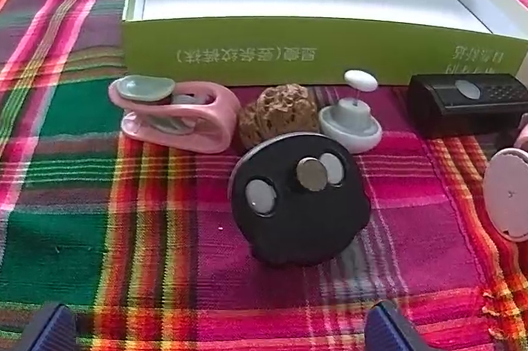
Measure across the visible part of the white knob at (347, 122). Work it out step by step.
True size ~ 2.2 cm
Edges: (335, 103), (366, 152)
Size in the image = sqrt((366 - 335)**2 + (152 - 103)**2) = 58 px
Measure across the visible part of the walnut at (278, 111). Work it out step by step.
True size ~ 2.9 cm
Edges: (237, 123), (316, 102)
Size in the image = sqrt((316 - 237)**2 + (123 - 102)**2) = 82 px
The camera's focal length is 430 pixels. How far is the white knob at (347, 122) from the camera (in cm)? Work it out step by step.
Distance from the camera = focal length * true size / size in the image = 430 * 2.2 / 58 = 16.3 cm
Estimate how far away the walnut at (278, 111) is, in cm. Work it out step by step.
Distance from the camera = focal length * true size / size in the image = 430 * 2.9 / 82 = 15.2 cm
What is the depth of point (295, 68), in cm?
17.8
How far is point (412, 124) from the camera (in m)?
0.174
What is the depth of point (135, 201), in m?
0.146
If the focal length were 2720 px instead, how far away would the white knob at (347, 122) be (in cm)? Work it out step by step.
Distance from the camera = focal length * true size / size in the image = 2720 * 2.2 / 58 = 103.2 cm
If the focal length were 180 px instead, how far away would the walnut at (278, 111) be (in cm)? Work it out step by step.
Distance from the camera = focal length * true size / size in the image = 180 * 2.9 / 82 = 6.4 cm
